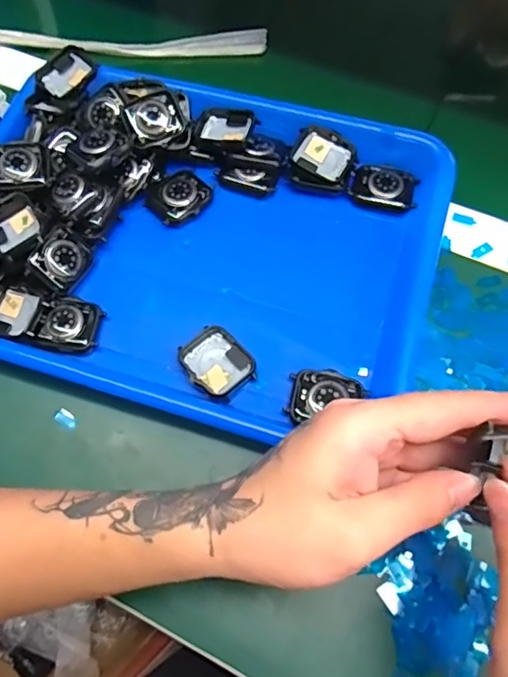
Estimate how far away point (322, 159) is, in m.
0.388
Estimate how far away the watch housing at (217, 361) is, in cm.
33.8
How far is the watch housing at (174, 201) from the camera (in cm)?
39.4
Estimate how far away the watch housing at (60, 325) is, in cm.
35.0
